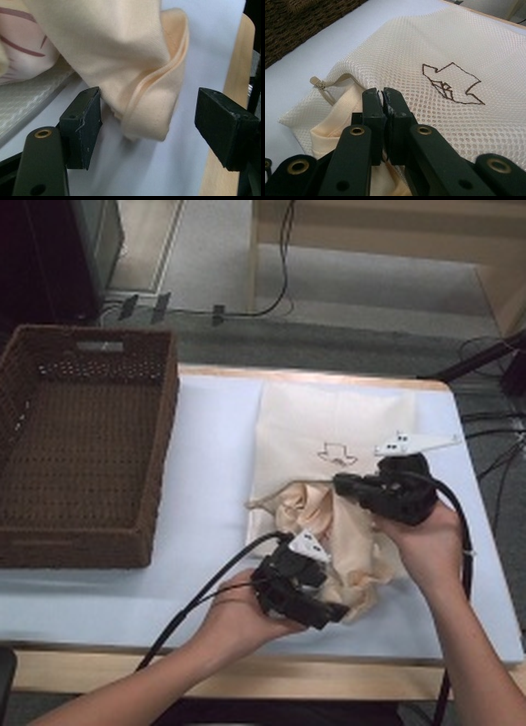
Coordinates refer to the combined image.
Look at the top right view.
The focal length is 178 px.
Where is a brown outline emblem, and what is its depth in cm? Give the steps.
Location: (452, 84)
Edge pixels: (423, 64), (482, 100)
Apparent span = sqrt((482 - 423)**2 + (100 - 64)**2) = 69 px
True span ~ 8.9 cm
Depth = focal length * true span / apparent span = 178 * 8.9 / 69 = 23.0 cm
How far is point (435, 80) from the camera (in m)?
0.241
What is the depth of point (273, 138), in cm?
23.6
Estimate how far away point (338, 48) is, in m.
0.320
